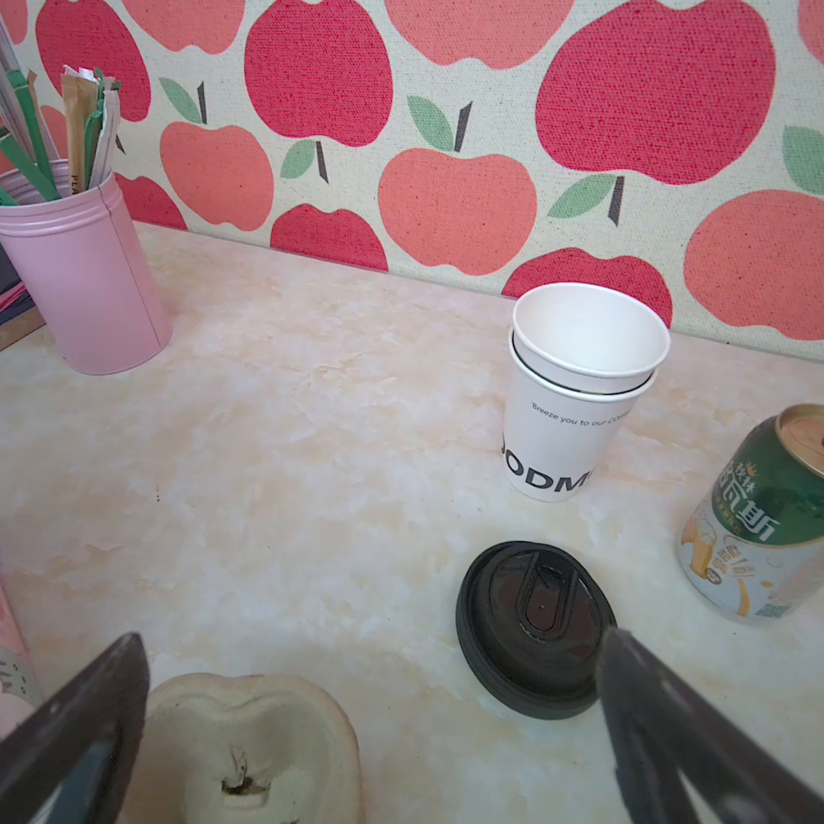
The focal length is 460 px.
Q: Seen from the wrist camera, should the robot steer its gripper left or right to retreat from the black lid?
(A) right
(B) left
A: B
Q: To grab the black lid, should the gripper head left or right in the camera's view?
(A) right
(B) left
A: A
